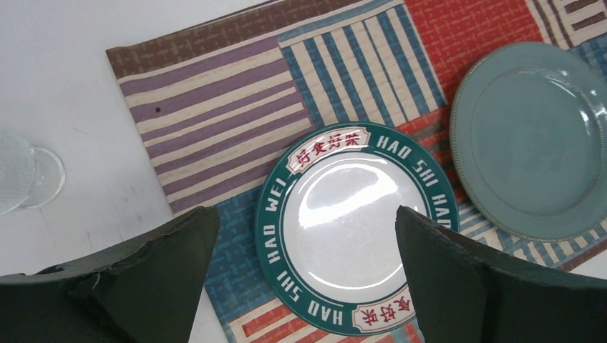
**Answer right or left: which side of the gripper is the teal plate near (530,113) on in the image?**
right

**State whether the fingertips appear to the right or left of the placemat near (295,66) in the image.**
right

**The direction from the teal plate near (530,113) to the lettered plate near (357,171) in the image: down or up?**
down

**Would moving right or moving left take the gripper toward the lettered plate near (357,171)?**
right

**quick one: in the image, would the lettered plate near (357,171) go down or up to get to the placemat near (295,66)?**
up

